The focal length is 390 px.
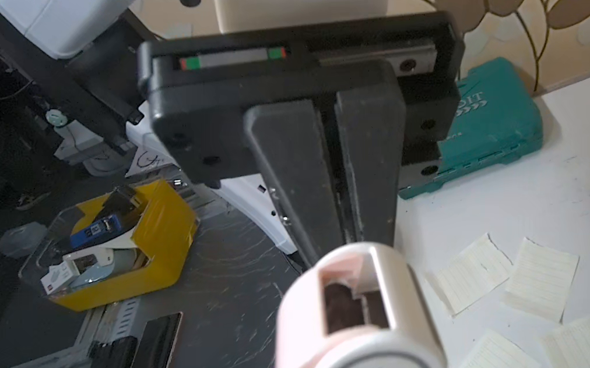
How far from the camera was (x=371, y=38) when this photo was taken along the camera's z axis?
14.4cm

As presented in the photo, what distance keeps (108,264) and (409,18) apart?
29.37 inches

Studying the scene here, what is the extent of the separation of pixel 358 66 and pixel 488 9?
1.857 ft

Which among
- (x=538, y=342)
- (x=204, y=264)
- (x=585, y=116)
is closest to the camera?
(x=538, y=342)

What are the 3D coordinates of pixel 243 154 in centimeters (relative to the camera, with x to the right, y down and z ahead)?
(-1.6, -0.9, 15.2)

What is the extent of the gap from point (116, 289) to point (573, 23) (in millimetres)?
905

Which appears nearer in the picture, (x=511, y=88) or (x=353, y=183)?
(x=353, y=183)

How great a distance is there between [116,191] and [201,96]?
76.2 centimetres

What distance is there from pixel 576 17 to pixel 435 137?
598mm

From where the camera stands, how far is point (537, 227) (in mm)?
453

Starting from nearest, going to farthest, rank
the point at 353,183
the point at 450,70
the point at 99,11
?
the point at 353,183
the point at 450,70
the point at 99,11

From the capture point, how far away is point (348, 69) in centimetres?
13.9

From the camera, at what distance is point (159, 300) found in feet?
2.543

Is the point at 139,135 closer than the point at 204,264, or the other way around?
the point at 139,135

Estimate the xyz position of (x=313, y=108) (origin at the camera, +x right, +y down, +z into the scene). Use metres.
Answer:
(0.008, -0.023, 0.134)

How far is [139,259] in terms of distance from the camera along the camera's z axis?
2.493 ft

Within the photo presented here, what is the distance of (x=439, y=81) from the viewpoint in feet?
0.519

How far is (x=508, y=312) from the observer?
408 mm

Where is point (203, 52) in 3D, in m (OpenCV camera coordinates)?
(-0.027, -0.040, 0.147)

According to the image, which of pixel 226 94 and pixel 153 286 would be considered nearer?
pixel 226 94

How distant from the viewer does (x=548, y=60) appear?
0.615 m

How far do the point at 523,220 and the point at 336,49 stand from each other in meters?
0.446

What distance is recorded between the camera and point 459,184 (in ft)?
1.865
